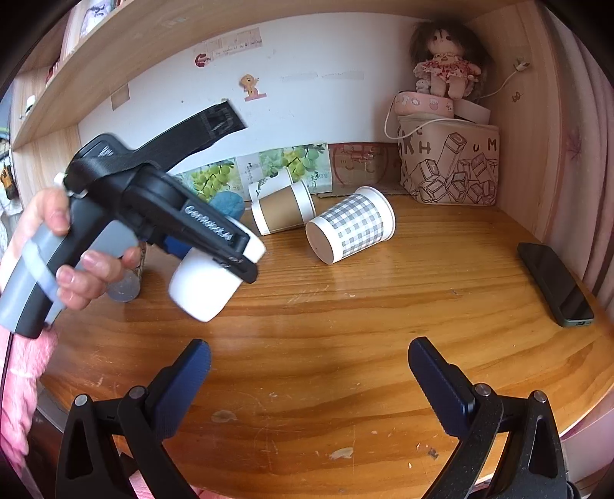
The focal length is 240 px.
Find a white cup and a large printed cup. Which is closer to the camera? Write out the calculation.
White cup: at (363, 220), depth: about 23.2 cm
Large printed cup: at (286, 208), depth: about 31.5 cm
Comparison: 23.2 < 31.5
Closer: white cup
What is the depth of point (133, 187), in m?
0.089
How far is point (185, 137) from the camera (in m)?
0.113
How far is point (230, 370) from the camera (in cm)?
16.6
